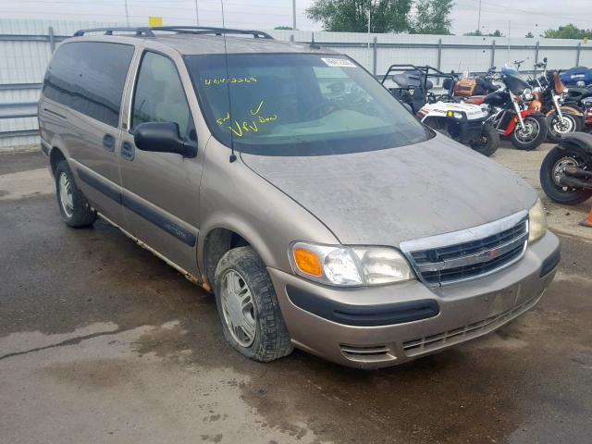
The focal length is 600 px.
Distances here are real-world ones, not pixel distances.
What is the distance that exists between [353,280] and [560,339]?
168 centimetres

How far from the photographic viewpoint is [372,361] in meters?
2.87

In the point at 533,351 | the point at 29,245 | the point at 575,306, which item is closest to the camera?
the point at 533,351

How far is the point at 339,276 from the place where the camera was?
2771mm

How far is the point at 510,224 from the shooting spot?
3.15m

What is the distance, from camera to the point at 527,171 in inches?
349

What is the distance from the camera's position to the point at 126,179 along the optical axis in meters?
4.27

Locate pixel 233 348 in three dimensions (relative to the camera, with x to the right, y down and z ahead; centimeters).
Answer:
(-37, 75, 353)

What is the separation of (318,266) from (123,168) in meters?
2.09

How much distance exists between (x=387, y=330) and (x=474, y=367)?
0.89m

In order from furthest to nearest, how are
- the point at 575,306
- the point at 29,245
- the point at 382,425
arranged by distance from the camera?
the point at 29,245, the point at 575,306, the point at 382,425

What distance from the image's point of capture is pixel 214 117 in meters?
3.59

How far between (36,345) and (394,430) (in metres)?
2.20

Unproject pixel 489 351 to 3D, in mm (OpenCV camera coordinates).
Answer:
(1140, 765, 3506)

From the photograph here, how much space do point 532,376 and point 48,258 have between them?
154 inches

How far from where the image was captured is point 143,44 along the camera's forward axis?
170 inches

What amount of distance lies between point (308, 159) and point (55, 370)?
72.6 inches

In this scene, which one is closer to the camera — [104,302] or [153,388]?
[153,388]

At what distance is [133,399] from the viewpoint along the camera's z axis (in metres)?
3.04

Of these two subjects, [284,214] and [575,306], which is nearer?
[284,214]

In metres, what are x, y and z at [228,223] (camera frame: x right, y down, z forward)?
(-0.37, 0.01, 3.26)

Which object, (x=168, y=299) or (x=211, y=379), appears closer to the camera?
(x=211, y=379)

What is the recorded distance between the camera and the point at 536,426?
9.22 ft
